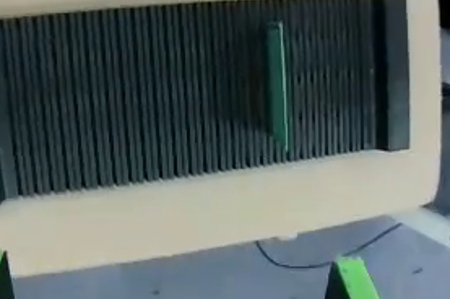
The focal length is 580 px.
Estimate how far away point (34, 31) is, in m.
0.535
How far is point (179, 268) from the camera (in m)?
1.602
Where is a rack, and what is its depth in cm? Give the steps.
Position in the image: (127, 109)
Edges: (174, 3), (191, 176)
Size in pixels = √((191 - 174)² + (176 - 3)²) = 174 px
Physical size ≈ 17.5 cm
Distance from the camera = focal length · physical size / size in pixels = 580 · 17.5 / 174 = 58.3 cm
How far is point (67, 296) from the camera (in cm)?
154.0
